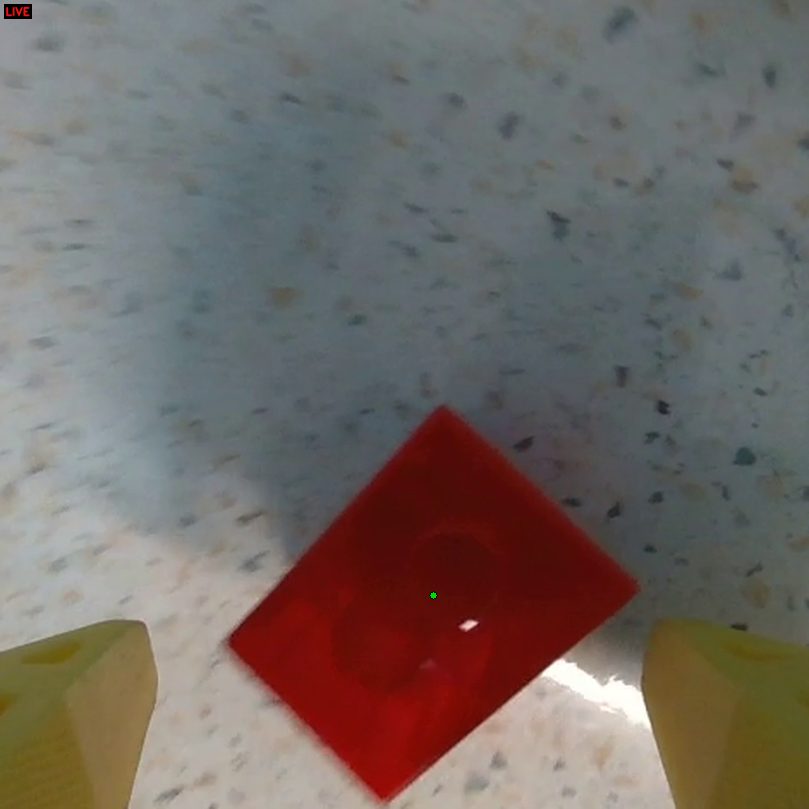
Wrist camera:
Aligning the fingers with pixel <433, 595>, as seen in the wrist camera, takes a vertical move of 1.3 cm up.
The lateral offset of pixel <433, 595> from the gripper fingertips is 0.4 cm right.
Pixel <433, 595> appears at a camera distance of 8.4 cm.
